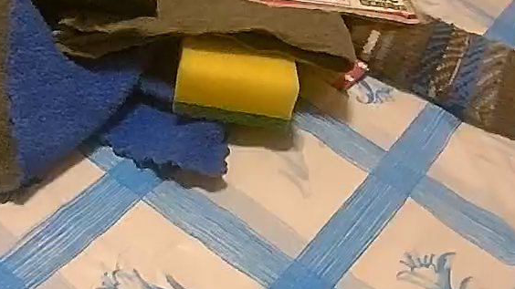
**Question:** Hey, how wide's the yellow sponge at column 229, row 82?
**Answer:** It measures about 4.7 centimeters.

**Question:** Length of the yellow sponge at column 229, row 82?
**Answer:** That's around 7.2 centimeters.

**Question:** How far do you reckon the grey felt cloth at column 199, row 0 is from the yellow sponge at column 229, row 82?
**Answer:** Just about 7.6 centimeters.

